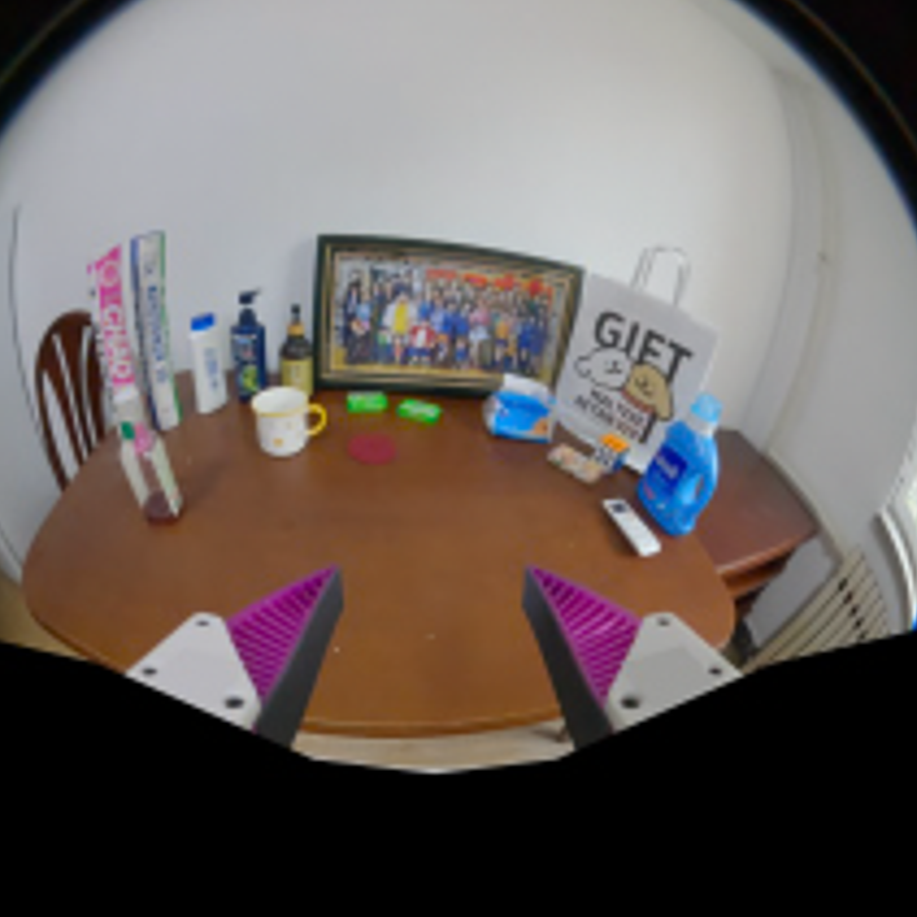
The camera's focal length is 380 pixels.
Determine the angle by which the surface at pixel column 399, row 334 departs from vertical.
11°.
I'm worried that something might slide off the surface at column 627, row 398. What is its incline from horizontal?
88°.
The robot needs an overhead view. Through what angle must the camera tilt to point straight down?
54°.
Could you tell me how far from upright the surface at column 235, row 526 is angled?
90°.
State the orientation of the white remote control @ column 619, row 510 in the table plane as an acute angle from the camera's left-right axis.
74°.
